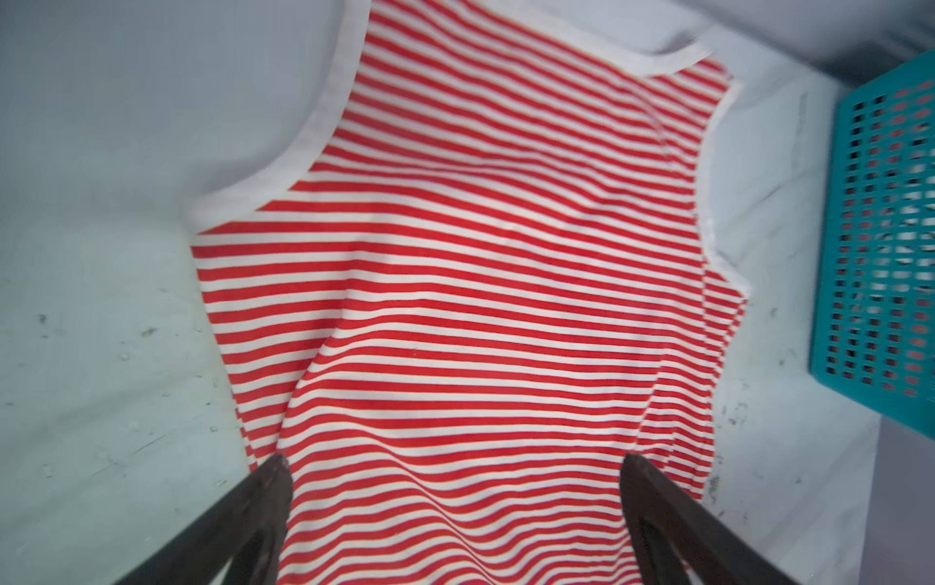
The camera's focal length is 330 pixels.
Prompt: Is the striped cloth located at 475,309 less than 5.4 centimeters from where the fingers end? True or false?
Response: false

